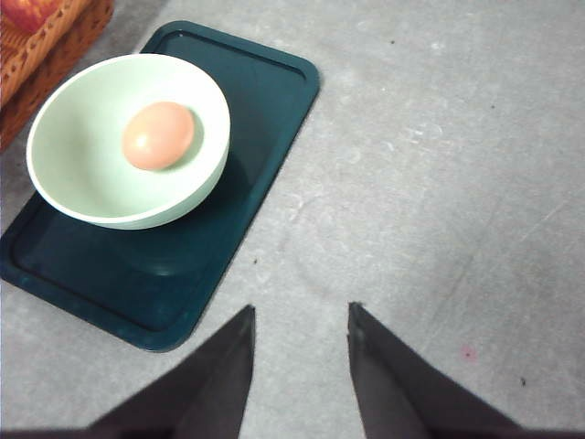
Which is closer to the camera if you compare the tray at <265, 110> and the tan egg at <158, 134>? tan egg
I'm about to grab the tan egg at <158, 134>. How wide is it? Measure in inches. 2
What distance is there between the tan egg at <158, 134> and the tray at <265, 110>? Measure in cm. 9
